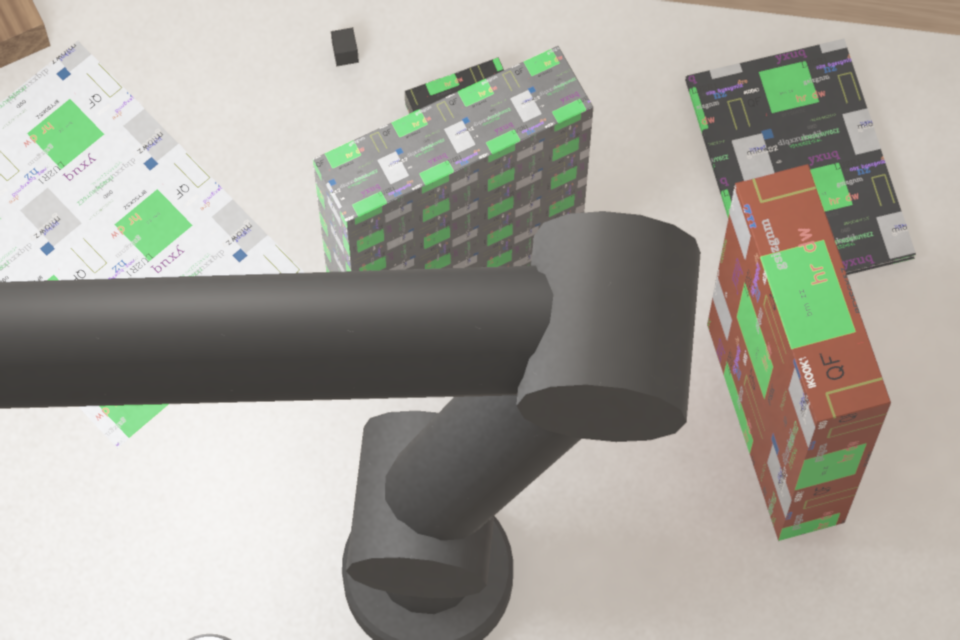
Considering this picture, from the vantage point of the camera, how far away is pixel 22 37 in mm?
2545

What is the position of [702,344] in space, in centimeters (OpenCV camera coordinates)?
(18.0, 2.0, 249.0)

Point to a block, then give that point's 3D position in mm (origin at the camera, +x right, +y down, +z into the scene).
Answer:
[344,46], at (-113, -227, 2556)

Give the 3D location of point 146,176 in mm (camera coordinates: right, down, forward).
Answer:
(-275, -118, 2541)

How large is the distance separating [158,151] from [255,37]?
130 millimetres

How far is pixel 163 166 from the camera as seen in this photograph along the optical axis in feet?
8.346

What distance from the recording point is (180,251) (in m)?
2.517

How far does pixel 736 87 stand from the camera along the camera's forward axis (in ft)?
8.399

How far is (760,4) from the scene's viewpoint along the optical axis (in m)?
3.401

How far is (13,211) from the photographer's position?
2529 mm

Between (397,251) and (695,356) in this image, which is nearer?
(397,251)

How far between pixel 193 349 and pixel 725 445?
72.2cm

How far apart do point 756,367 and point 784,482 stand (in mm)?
91

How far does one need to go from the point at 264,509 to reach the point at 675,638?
1.116ft

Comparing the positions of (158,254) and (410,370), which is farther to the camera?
(158,254)

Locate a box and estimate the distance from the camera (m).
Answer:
(795, 353), 2.176 m

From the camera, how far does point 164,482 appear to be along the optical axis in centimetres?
244.7

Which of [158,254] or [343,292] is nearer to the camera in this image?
[343,292]

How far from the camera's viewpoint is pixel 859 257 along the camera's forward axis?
2.507 metres
